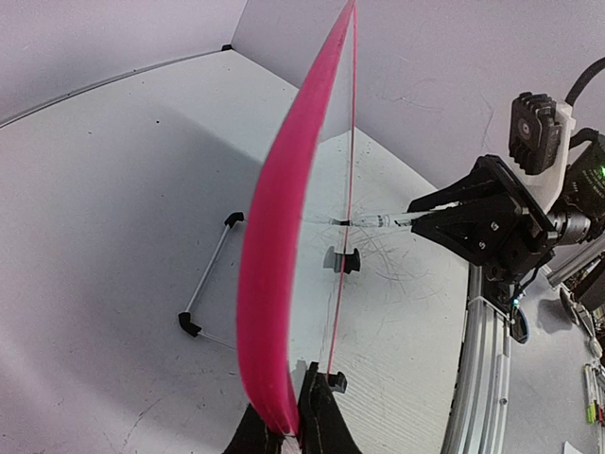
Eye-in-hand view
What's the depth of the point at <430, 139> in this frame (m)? 0.670
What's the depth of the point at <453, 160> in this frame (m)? 0.668
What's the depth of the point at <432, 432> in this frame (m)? 0.301
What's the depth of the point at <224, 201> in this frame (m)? 0.401
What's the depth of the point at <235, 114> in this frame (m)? 0.539
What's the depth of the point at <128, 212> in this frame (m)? 0.330
